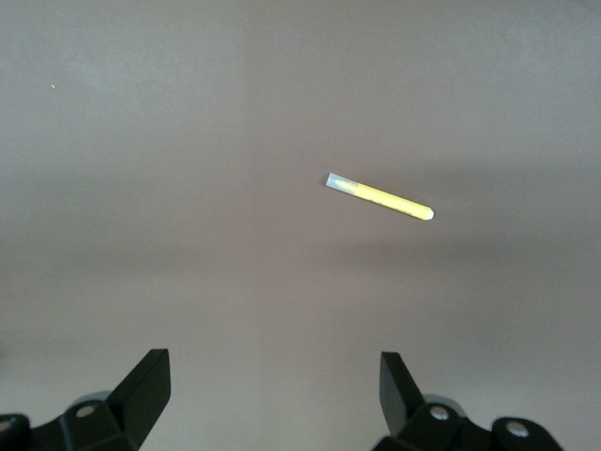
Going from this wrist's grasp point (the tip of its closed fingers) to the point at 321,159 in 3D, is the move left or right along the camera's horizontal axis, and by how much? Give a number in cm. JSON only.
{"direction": "right", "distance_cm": 3.3}

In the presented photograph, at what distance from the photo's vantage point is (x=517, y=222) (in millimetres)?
440

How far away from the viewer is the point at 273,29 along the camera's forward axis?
0.38 metres

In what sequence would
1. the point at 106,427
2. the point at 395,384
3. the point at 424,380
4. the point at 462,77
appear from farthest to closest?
the point at 424,380 > the point at 462,77 > the point at 395,384 > the point at 106,427

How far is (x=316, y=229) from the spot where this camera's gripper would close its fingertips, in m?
0.29

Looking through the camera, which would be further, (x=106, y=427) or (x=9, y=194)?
(x=9, y=194)

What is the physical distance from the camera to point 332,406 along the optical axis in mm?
529

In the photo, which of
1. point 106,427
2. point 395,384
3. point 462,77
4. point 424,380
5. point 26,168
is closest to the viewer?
point 106,427

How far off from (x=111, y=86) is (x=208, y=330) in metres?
0.32

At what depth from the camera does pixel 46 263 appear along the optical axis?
46.7 centimetres

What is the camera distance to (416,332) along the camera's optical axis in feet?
1.60

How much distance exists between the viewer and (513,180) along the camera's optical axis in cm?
42.5

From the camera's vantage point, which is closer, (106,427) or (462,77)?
(106,427)

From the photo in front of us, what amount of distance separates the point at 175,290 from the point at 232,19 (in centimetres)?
33.0

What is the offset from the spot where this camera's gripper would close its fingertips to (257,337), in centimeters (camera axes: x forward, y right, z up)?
(33.1, -5.1, -9.1)

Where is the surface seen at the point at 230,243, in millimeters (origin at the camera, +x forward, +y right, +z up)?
(455, -90, -21)

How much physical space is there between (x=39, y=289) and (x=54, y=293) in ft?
0.07

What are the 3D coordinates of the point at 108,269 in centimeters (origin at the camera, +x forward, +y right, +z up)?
(46.8, -25.2, -5.5)

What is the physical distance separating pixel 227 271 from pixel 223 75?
23.3 cm

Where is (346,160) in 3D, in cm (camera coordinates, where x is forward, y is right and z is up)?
(42.1, 5.1, 7.7)

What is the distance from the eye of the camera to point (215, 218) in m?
0.45

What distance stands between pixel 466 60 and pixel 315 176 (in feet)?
0.67

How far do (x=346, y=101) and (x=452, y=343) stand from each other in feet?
1.14

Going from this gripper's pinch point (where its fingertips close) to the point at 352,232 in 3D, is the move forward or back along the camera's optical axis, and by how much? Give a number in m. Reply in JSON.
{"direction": "forward", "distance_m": 0.284}

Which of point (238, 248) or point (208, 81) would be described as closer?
point (208, 81)

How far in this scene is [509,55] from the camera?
1.260 ft

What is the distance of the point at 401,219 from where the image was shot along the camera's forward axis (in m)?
0.44
